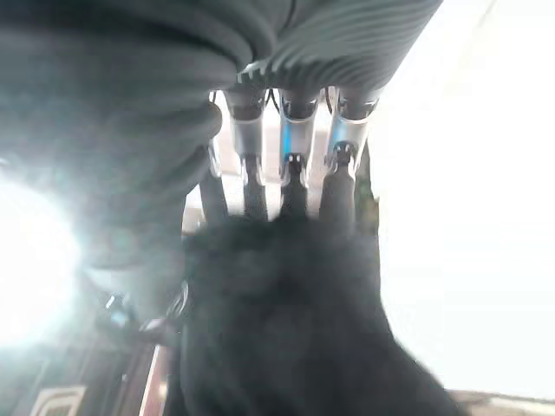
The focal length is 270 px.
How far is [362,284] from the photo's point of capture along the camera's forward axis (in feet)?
0.248

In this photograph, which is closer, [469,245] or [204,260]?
[204,260]

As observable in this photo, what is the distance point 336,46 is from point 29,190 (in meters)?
0.067

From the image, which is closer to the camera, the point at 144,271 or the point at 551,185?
the point at 144,271

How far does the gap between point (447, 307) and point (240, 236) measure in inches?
34.57

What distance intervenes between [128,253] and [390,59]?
79 mm

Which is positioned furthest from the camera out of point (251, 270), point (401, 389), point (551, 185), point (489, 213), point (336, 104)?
point (489, 213)

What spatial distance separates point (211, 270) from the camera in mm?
84

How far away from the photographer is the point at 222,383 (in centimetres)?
6.4

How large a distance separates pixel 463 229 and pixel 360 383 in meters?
0.835

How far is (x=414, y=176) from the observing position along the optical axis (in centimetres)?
101.8

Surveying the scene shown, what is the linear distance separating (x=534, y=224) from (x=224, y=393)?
0.693m

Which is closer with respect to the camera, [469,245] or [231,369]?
[231,369]

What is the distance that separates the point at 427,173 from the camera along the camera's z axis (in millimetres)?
925

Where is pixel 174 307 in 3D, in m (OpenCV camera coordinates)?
(-0.025, 0.025, 0.078)

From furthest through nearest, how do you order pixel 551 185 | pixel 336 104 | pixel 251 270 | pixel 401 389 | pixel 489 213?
pixel 489 213
pixel 551 185
pixel 336 104
pixel 251 270
pixel 401 389

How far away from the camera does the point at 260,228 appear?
9.7cm

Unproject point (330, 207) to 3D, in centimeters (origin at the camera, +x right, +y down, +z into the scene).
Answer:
(2.8, -0.5, 11.3)

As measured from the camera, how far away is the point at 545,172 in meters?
0.502

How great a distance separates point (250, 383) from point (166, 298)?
32mm

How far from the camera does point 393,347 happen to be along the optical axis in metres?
0.065

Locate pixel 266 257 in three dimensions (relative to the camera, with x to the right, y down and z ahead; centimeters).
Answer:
(0.1, 1.2, 8.6)

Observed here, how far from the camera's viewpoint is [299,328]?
0.220 feet
